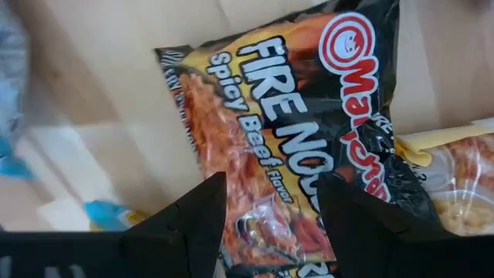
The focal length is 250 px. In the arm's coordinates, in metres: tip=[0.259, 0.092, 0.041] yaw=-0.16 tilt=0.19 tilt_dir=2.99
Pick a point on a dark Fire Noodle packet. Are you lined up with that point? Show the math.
Dark Fire Noodle packet: pixel (300, 132)
Spot straight below the gripper: (276, 179)
Error right in the picture ≈ 0.009 m
Error up in the picture ≈ 0.023 m
Picture right, in the arm's axes = (cos(yaw), sin(yaw)) = (cos(-0.16), sin(-0.16)) = (0.987, -0.159)
Picture up, in the arm's axes = (-sin(yaw), cos(yaw)) = (0.159, 0.987)
Move = error right * picture right + error up * picture up = 0.009 * (0.987, -0.159) + 0.023 * (0.159, 0.987) = (0.013, 0.021) m
New position = tip + move = (0.259, 0.092) + (0.013, 0.021) = (0.272, 0.113) m
Length of the move = sqrt(0.013^2 + 0.021^2) = 0.025 m
Lined up (within 0.02 m)? 0.025 >= 0.02, so no
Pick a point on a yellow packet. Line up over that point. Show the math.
Yellow packet: pixel (463, 177)
Spot straight below the gripper: (276, 179)
Error right in the picture ≈ 0.084 m
Error up in the picture ≈ 0.000 m
Picture right, in the arm's axes = (cos(yaw), sin(yaw)) = (cos(-0.16), sin(-0.16)) = (0.987, -0.159)
Picture up, in the arm's axes = (-sin(yaw), cos(yaw)) = (0.159, 0.987)
Move = error right * picture right + error up * picture up = 0.084 * (0.987, -0.159) + 0.000 * (0.159, 0.987) = (0.083, -0.013) m
New position = tip + move = (0.259, 0.092) + (0.083, -0.013) = (0.342, 0.079) m
Length of the move = sqrt(0.083^2 + (-0.013)^2) = 0.084 m
Already lined up (within 0.02 m)? 0.084 >= 0.02, so no
